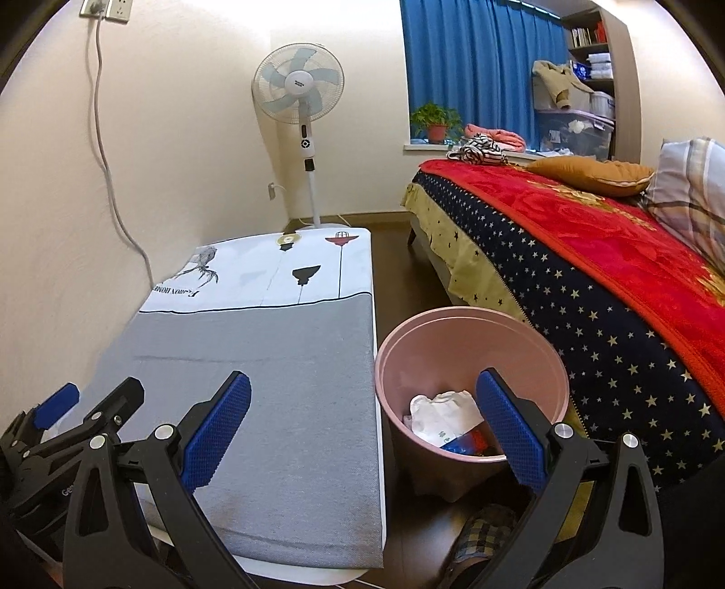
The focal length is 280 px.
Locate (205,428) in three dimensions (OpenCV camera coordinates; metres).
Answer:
(-0.049, 0.041, 0.070)

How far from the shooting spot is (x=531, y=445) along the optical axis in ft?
0.201

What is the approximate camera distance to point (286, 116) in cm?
113.7

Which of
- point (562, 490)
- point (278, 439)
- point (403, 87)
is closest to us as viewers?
point (562, 490)

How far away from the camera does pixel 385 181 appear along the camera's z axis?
62.47 inches

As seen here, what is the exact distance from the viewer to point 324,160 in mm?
1481

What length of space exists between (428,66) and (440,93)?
0.860 feet

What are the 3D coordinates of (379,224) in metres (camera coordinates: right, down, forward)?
(0.112, -0.453, 1.697)

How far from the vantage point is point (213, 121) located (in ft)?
2.274

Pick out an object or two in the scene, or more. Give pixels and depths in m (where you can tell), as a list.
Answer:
- standing fan (301, 113): 1.144 m
- bed (611, 271)
- pink trash bin (471, 357): 0.419 m
- cable (101, 147)
- cloth-covered table (290, 371): 0.317 m

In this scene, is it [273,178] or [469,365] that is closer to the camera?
[469,365]

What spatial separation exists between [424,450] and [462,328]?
0.225 m

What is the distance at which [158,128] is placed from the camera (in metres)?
0.441

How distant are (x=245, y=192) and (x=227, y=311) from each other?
0.789m

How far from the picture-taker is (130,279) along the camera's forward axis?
420 mm

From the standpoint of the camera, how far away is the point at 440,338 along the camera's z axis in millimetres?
414

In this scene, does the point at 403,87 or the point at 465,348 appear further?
the point at 403,87

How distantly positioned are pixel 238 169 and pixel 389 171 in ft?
3.043
